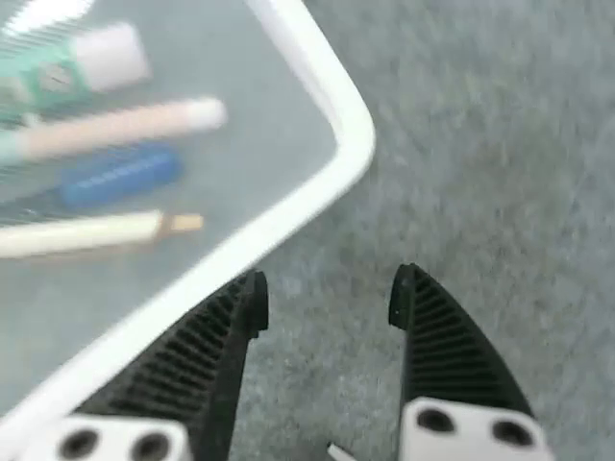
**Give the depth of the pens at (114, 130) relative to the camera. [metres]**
0.161

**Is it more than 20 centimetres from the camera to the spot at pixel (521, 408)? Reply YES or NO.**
NO.

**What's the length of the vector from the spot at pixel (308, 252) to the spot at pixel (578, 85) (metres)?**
0.136

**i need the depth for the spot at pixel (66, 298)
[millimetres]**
158

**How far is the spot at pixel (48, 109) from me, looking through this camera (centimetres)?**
15.8

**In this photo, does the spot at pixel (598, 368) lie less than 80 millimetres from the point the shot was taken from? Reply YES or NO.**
NO.

